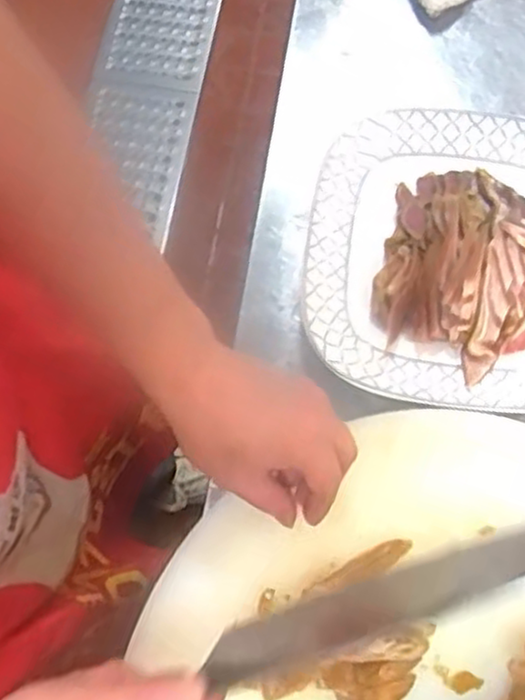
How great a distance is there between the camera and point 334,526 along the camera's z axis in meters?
0.51

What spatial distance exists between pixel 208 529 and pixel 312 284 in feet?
0.64

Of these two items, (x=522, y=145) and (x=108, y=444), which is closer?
(x=522, y=145)

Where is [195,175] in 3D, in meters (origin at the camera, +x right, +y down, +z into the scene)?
(-0.148, -0.390, 1.576)

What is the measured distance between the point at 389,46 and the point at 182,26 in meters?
1.12

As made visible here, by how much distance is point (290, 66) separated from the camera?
647 mm

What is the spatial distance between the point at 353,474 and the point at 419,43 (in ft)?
1.37

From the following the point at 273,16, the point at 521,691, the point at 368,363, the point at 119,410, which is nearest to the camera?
the point at 521,691

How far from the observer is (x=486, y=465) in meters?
0.49

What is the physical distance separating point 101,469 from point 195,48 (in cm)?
121.7

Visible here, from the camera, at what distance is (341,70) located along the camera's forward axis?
64.2cm

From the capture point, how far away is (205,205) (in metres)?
1.58

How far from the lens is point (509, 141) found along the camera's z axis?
0.59 metres

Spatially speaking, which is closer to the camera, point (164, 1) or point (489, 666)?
point (489, 666)

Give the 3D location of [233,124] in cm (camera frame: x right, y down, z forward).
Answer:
(-6.2, -48.5, 149.9)

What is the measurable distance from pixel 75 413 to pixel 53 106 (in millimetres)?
260

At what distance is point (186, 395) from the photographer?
41.6 cm

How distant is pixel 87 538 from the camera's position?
28.27 inches

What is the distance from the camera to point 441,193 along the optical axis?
1.873 feet

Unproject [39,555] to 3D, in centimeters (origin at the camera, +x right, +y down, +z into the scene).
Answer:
(-15.6, 14.3, 54.7)

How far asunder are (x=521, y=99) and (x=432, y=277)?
0.744 ft

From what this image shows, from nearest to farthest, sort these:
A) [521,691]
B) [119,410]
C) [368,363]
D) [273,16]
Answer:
[521,691] → [368,363] → [119,410] → [273,16]

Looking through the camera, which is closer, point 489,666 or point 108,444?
point 489,666
